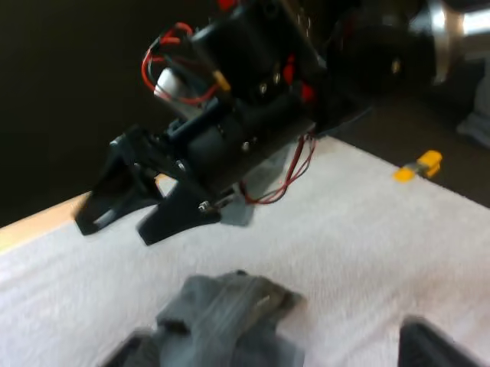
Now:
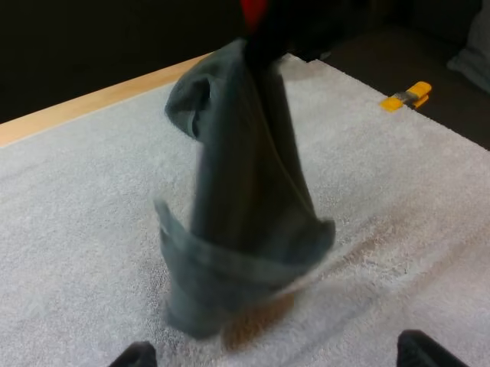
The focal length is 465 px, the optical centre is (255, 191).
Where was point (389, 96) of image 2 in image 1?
[400, 167]
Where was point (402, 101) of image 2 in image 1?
[413, 171]
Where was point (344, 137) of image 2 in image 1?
[359, 210]
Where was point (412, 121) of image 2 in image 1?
[425, 191]
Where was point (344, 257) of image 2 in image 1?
[369, 334]
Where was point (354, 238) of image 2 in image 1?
[379, 315]
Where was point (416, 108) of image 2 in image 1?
[429, 176]
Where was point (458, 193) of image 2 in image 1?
[479, 263]
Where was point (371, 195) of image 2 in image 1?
[391, 268]
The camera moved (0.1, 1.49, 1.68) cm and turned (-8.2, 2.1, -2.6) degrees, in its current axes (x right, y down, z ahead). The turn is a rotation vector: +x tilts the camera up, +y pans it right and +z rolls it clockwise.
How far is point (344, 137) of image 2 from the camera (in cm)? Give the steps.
Match in image 1: (359, 210)
Lens distortion: small
With the camera's turn undone = (359, 210) rotated by (8.2, -2.1, 2.6) degrees = (342, 148)
Parallax in y = 148 - 137 = 11 px
Pixels from centre = 148 - 191 = -43 px
Depth = (focal length * move down - pixels from centre * move ahead) / parallax = (465 * 1.49 - (-43) * 1.68) / 11 = (692.85 - (-72.24)) / 11 = 765.09 / 11 = 69.6 cm
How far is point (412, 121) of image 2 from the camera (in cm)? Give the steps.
Match in image 1: (425, 191)
Lens distortion: small
With the camera's turn undone = (425, 191) rotated by (8.2, -2.1, 2.6) degrees = (409, 132)
Parallax in y = 132 - 121 = 11 px
Pixels from centre = 132 - 191 = -59 px
Depth = (focal length * move down - pixels from centre * move ahead) / parallax = (465 * 1.49 - (-59) * 1.68) / 11 = (692.85 - (-99.12)) / 11 = 791.97 / 11 = 72.0 cm
